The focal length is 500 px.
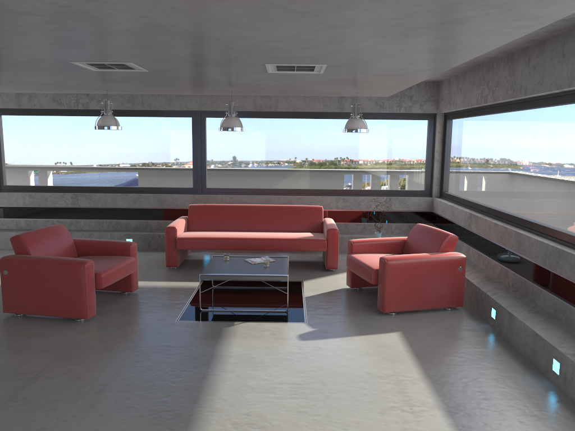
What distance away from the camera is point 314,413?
3.60 meters

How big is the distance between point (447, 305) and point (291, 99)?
4.61 meters

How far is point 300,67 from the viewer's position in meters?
4.82

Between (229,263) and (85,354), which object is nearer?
(85,354)

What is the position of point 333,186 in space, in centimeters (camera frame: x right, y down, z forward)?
(85, -54, 909)

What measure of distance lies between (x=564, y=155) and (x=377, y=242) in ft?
7.92

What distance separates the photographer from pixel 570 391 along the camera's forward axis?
386 centimetres

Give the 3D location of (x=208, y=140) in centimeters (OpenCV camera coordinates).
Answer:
(-143, -135, 897)

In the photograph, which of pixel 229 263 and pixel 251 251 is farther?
pixel 251 251

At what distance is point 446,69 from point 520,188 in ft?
6.70

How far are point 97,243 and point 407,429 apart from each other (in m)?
4.42

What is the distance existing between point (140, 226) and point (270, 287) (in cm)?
354

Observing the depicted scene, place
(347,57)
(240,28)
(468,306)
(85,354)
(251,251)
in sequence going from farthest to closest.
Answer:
1. (251,251)
2. (468,306)
3. (85,354)
4. (347,57)
5. (240,28)

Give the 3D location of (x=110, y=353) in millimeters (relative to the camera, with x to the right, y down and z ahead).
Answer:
(-1617, 1267, 4559)

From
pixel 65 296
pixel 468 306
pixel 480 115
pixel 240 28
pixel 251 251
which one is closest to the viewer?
pixel 240 28

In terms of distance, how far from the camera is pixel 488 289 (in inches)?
223

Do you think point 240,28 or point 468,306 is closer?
point 240,28

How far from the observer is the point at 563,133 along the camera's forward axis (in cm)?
505

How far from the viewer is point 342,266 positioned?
785 cm

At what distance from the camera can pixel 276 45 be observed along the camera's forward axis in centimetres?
367

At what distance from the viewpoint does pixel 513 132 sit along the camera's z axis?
20.3 ft

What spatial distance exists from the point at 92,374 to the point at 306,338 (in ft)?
6.56

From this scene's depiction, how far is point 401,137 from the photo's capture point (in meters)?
8.94
